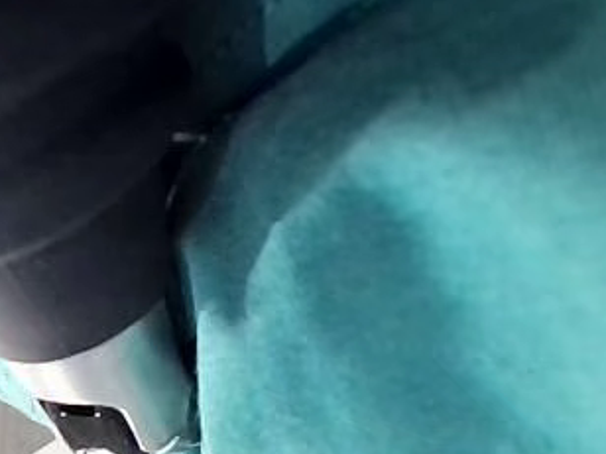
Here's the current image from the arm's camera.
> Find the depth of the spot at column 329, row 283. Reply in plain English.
It's 2.9 inches away.
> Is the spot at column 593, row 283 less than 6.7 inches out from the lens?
yep
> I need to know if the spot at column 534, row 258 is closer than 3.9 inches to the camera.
yep
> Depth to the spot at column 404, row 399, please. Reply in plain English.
The camera is 3.1 inches from the spot at column 404, row 399.
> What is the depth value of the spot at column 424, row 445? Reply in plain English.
It's 3.1 inches away.
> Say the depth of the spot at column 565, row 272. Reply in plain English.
Roughly 2.8 inches from the viewpoint.
